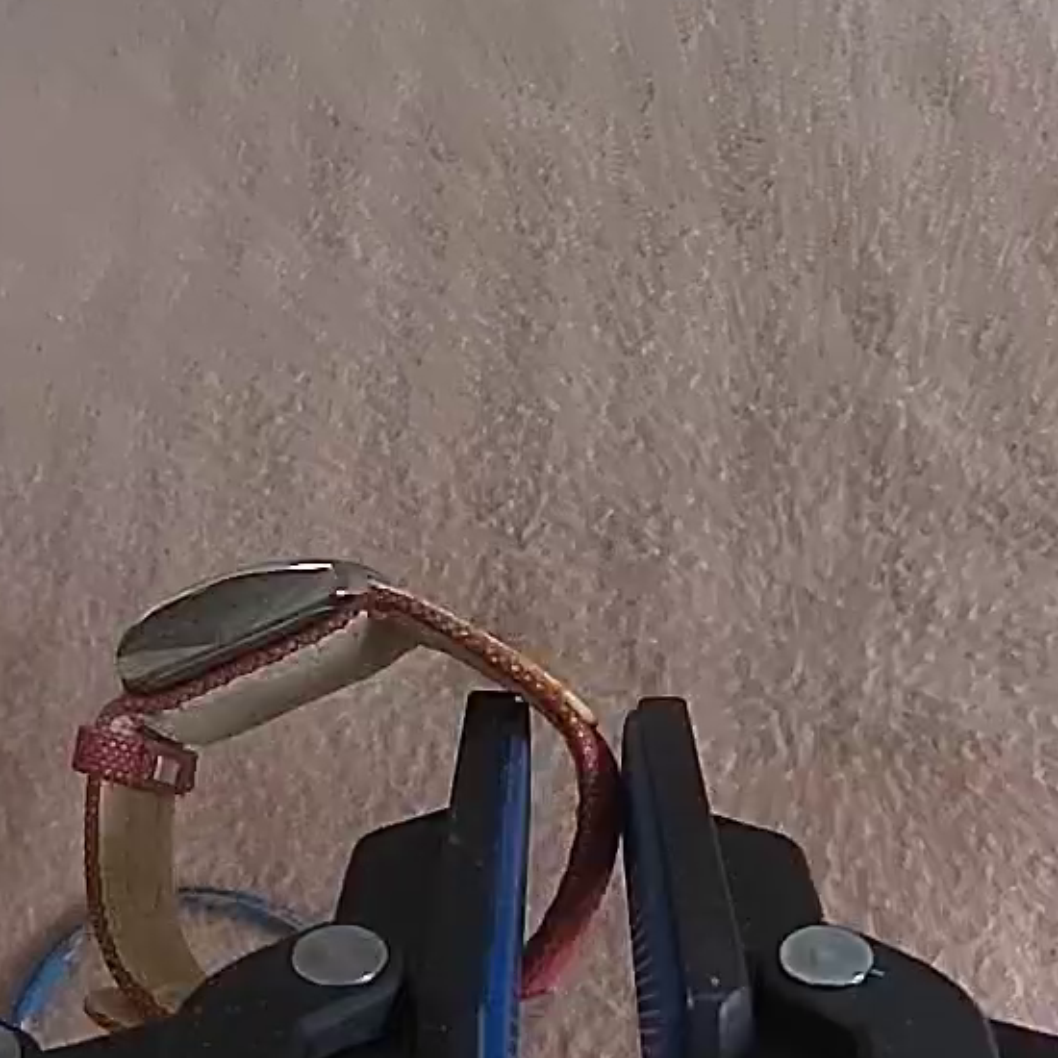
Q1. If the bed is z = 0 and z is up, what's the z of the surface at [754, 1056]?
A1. 9.2 cm

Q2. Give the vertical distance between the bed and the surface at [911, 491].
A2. 0.0 cm

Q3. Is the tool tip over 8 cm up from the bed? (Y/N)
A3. N

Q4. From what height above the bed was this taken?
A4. 18.0 cm

